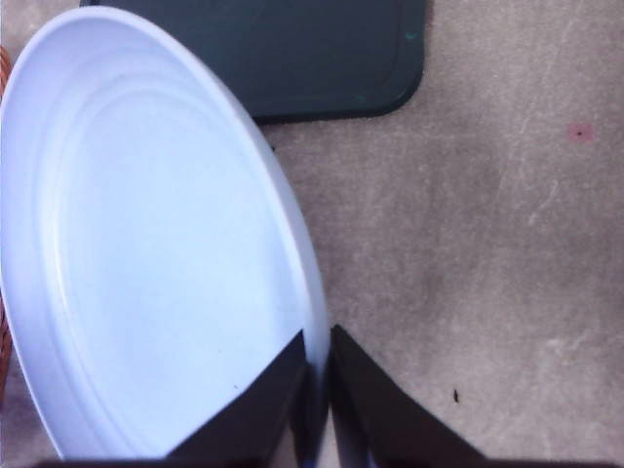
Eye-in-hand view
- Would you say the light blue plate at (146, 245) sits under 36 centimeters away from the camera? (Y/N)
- Y
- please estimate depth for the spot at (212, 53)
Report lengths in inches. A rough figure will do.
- 11 inches
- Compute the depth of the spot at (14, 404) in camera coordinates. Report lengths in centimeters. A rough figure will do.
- 30 centimeters
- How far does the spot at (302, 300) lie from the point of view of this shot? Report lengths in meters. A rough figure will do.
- 0.10 meters
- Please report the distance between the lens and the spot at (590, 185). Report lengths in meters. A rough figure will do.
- 0.20 meters
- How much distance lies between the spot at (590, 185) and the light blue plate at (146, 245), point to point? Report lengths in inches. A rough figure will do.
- 8 inches
